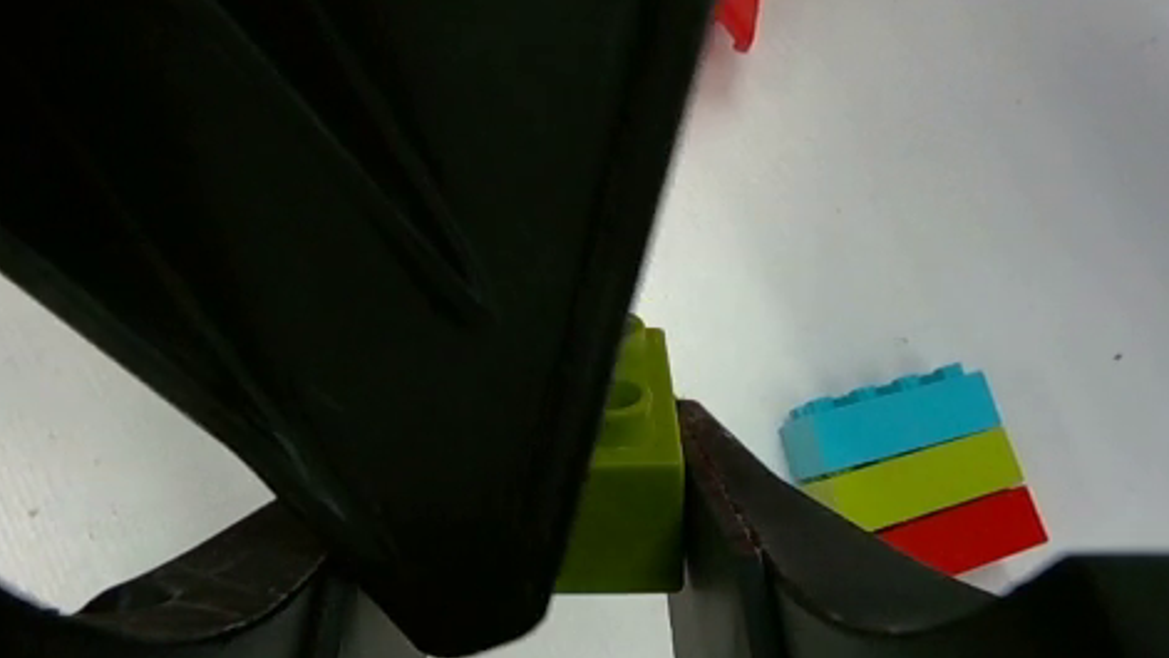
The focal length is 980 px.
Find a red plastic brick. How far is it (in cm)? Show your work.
Pixel: (989, 530)
Edge pixels: (953, 506), (973, 568)
Size in the image = sqrt((973 - 953)^2 + (568 - 506)^2) = 65 px
Physical size ≈ 2.0 cm
Depth = focal length * physical size / size in the image = 980 * 2.0 / 65 = 30.2 cm
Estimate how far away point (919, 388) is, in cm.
32.0
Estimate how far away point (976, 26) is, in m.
0.40
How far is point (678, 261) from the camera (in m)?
0.36
